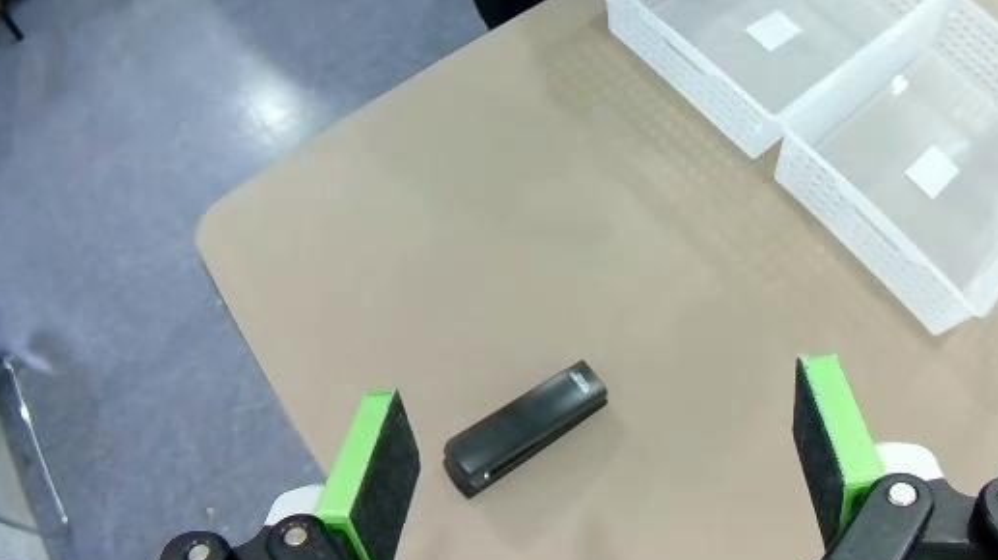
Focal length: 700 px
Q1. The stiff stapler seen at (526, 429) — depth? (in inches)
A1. 17.0 in

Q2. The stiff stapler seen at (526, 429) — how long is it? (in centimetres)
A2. 11.8 cm

